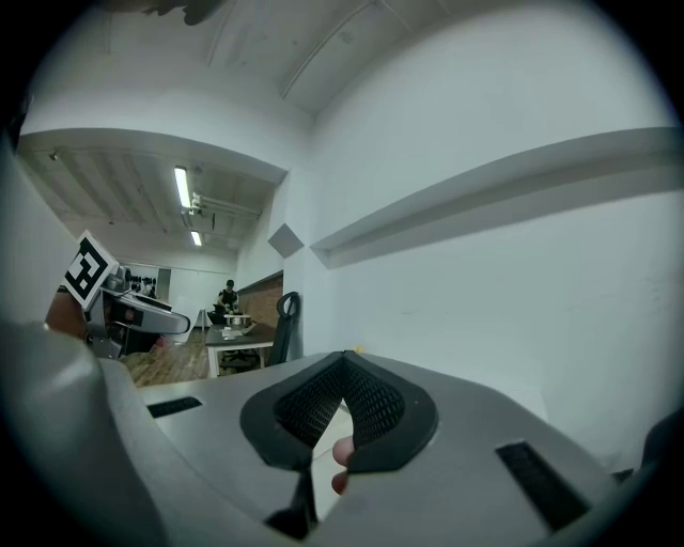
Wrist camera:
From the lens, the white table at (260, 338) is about 1.407 m away.
